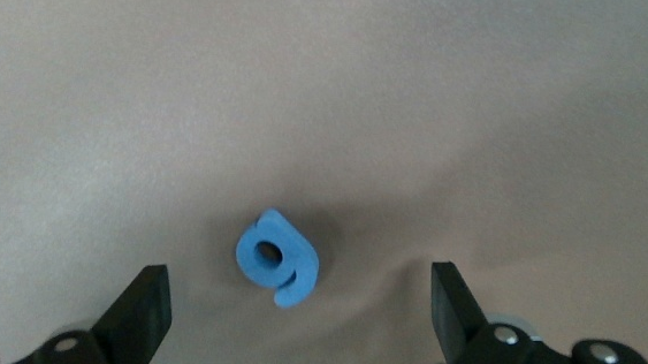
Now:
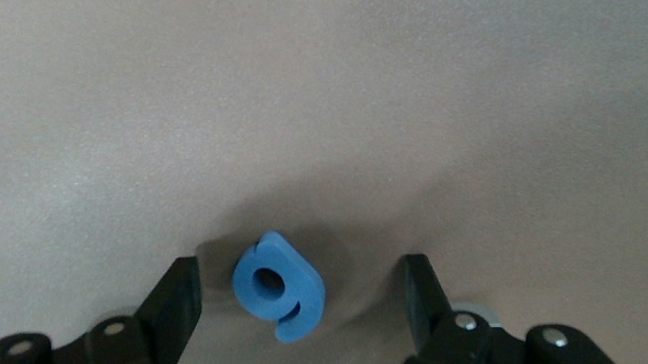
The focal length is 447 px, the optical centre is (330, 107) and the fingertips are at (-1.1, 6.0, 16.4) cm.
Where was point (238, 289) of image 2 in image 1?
[241, 260]
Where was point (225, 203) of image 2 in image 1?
[229, 184]
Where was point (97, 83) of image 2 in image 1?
[114, 77]
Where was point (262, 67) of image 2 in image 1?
[262, 62]
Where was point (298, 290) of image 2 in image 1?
[294, 260]
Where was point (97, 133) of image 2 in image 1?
[115, 121]
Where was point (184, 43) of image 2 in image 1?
[192, 41]
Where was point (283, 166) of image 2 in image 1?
[281, 151]
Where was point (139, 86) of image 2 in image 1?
[152, 81]
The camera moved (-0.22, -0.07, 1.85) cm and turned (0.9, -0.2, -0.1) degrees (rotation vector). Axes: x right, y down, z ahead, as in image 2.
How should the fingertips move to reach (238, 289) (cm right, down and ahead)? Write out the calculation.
Match in image 1: (241, 260)
Lens distortion: small
Without the rotation = (241, 260) rotated by (-0.9, 0.2, 0.1) degrees = (242, 268)
Shift in y = 268 − 289 = -21 px
Pixels from centre = 268 − 107 = 161 px
Depth = (focal length × move down − pixels from centre × move ahead) / shift = (447 × (-0.07) − 161 × 1.85) / (-21) = (-31.29 − 297.85) / (-21) = -329.14 / (-21) = 15.7 cm
Right of the camera = (x − centre x) × depth / focal length = (238 − 330) × 15.7 / 447 = -3.2 cm
Down from the camera = (y − centre y) × depth / focal length = (289 − 107) × 15.7 / 447 = 6.4 cm
Offset = (right, down, depth) − fingertips = (-3.2, 6.4, 15.7) − (-1.1, 6.0, 16.4) = (-2.1, 0.4, -0.7) cm
Is that point where the fingertips would close? maybe
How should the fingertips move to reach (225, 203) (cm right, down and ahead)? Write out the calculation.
Match in image 1: (229, 184)
Lens distortion: small
Without the rotation = (229, 184) rotated by (-0.9, 0.2, 0.1) degrees = (230, 191)
Shift in y = 191 − 203 = -12 px
Pixels from centre = 191 − 107 = 84 px
Depth = (focal length × move down − pixels from centre × move ahead) / shift = (447 × (-0.07) − 84 × 1.85) / (-12) = (-31.29 − 155.4) / (-12) = -186.69 / (-12) = 15.6 cm
Right of the camera = (x − centre x) × depth / focal length = (225 − 330) × 15.6 / 447 = -3.7 cm
Down from the camera = (y − centre y) × depth / focal length = (203 − 107) × 15.6 / 447 = 3.4 cm
Offset = (right, down, depth) − fingertips = (-3.7, 3.4, 15.6) − (-1.1, 6.0, 16.4) = (-2.6, -2.6, -0.8) cm
Is that point where the fingertips would close? no
